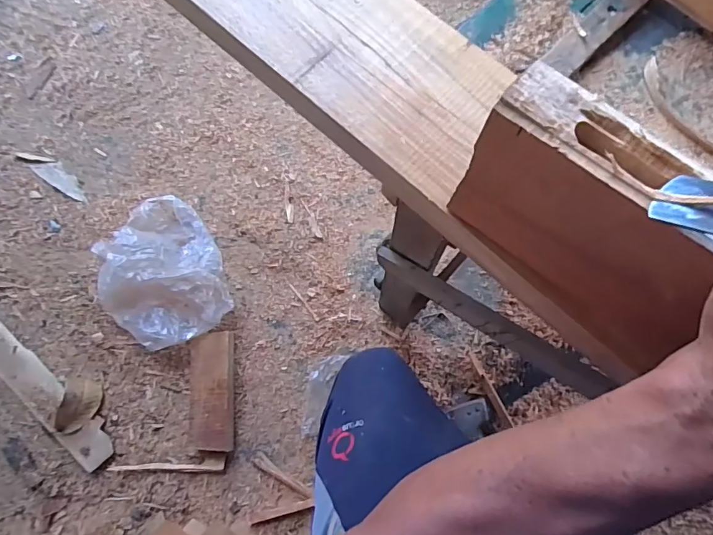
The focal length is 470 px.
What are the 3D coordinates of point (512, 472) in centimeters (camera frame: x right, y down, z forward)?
(7.8, 10.2, 22.6)

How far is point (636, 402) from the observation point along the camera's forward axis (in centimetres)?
19.3

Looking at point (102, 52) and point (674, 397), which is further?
point (102, 52)

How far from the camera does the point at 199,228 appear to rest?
811mm

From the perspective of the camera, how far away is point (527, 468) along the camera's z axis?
222mm

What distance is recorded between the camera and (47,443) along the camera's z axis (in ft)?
2.508

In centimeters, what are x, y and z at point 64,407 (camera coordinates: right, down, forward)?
(-45.5, 22.0, 72.4)

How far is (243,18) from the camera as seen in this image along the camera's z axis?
0.331 meters

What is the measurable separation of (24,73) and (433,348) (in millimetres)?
891

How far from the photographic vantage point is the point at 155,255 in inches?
28.95

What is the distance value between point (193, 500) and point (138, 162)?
22.98 inches

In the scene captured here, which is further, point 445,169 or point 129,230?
point 129,230

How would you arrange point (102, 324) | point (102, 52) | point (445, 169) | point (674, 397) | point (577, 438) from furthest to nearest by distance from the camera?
point (102, 52) > point (102, 324) > point (445, 169) > point (577, 438) > point (674, 397)

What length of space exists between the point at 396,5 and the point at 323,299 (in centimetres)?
52.9

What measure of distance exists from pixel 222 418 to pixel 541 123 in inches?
26.37

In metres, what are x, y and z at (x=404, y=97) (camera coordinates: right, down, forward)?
(0.032, -0.111, 0.313)

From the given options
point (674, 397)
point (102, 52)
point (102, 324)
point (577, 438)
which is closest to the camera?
point (674, 397)

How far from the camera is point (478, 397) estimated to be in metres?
0.742

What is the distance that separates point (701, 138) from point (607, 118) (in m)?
0.222

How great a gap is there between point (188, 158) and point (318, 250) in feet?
0.956

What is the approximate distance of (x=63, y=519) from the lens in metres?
0.730

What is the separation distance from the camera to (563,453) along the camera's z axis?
21.0 centimetres

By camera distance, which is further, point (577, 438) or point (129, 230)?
point (129, 230)
